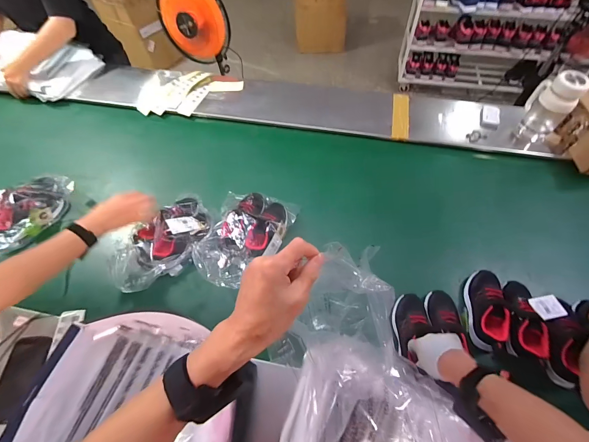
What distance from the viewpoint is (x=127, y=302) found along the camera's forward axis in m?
0.75

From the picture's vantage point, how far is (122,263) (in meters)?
0.75

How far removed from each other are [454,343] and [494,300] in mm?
233

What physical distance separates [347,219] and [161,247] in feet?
2.43

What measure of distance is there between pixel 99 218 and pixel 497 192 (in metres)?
1.10

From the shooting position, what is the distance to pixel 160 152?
3.508ft

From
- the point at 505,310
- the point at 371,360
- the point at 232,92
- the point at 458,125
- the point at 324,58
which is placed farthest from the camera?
the point at 324,58

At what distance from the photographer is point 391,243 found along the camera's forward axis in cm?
113.7

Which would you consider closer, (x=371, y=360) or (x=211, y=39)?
(x=371, y=360)

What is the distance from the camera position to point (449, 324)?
0.63 m

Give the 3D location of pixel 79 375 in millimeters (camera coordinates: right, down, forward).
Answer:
(-429, 308, 609)

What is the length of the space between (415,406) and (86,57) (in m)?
1.61

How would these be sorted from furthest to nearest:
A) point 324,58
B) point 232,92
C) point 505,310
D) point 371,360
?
point 324,58 → point 232,92 → point 505,310 → point 371,360

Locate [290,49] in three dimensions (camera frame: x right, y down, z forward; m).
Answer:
(-0.030, -1.429, 2.394)

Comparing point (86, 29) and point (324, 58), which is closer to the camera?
point (86, 29)

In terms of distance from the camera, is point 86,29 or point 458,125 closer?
point 458,125

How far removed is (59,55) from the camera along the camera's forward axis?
1164mm

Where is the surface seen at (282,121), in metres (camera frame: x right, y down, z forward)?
(-0.045, -0.404, 1.169)

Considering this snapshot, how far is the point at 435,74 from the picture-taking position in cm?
195.2

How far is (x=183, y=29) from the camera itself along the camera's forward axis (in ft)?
3.83

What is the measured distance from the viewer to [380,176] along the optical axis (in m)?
1.11

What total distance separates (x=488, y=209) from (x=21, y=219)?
4.317 ft

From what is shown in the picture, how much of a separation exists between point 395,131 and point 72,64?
1294 millimetres
